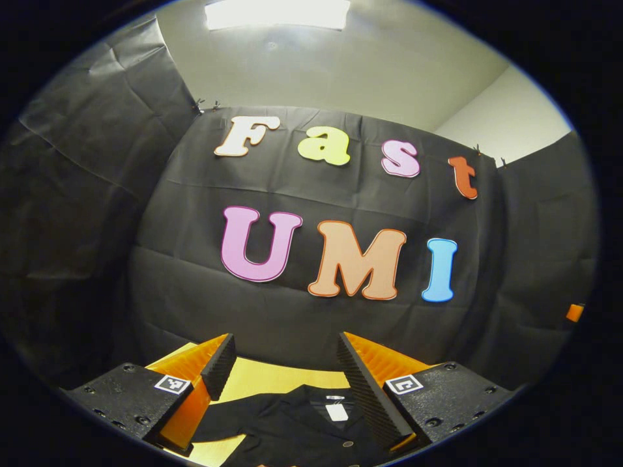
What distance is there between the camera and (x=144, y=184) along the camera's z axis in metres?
0.683

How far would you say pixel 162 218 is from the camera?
0.715 metres

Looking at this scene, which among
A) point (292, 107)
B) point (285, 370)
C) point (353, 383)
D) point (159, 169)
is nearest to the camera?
point (353, 383)

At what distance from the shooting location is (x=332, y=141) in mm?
825

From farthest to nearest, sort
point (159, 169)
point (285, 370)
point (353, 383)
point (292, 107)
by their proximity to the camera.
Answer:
1. point (292, 107)
2. point (159, 169)
3. point (285, 370)
4. point (353, 383)

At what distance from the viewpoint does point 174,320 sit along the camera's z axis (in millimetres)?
616

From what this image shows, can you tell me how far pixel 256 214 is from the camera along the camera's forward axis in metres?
0.734

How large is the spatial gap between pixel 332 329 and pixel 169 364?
650 mm

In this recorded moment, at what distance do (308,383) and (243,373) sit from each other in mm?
202

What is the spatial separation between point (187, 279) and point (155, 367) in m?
0.716

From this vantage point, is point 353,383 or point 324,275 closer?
point 353,383

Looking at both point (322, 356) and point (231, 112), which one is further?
point (231, 112)

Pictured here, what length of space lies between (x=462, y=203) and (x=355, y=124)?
632 mm

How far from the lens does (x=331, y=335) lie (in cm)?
62.5

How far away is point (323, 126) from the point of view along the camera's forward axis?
2.805ft

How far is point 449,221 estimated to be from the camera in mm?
709

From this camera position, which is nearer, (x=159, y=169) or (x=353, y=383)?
(x=353, y=383)

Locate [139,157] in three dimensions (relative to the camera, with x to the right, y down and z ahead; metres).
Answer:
(-0.711, -0.376, 0.585)

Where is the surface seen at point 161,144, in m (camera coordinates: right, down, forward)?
(-0.708, -0.504, 0.719)

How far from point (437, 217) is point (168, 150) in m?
1.299

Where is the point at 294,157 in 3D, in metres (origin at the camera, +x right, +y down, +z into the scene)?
(-0.063, -0.361, 0.814)

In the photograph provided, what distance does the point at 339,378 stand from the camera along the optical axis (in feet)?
1.719

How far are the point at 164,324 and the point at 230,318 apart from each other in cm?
32.3
